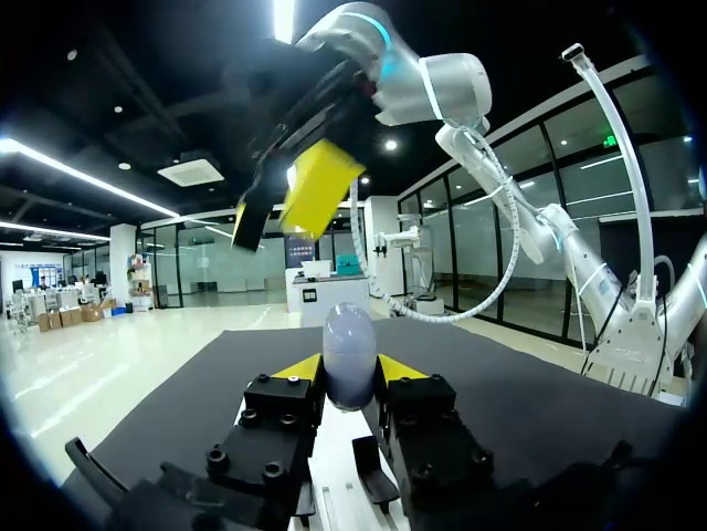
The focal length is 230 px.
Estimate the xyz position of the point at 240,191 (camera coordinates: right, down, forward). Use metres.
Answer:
(-2.194, -1.451, 3.810)

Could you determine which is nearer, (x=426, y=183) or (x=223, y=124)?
(x=223, y=124)

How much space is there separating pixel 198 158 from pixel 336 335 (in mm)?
3273

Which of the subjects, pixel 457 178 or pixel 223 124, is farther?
pixel 457 178

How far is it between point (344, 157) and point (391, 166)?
12.728 ft

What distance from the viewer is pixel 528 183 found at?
2.053m

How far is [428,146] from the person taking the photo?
9.659 feet

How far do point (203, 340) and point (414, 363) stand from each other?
8.932 ft

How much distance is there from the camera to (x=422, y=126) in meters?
2.488

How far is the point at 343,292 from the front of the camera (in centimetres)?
253.6

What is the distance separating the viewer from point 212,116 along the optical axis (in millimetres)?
1815

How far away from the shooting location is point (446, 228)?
3612 millimetres

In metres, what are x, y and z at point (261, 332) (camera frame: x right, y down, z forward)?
(-0.293, 0.192, 0.651)

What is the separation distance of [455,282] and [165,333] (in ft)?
14.461

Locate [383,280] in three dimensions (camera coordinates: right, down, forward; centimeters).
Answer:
(50.1, 20.8, 436.3)

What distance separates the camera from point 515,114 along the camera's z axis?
1793mm

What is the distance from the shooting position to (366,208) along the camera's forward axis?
4736 mm

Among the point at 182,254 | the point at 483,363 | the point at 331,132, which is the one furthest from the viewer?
the point at 182,254

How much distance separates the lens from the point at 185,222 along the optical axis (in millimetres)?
4114

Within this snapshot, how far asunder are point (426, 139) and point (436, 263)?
82.68 inches

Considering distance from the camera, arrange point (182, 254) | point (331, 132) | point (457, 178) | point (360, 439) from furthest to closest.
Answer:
point (182, 254) → point (457, 178) → point (360, 439) → point (331, 132)

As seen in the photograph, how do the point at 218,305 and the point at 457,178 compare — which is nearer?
the point at 457,178

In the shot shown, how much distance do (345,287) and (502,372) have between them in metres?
2.276
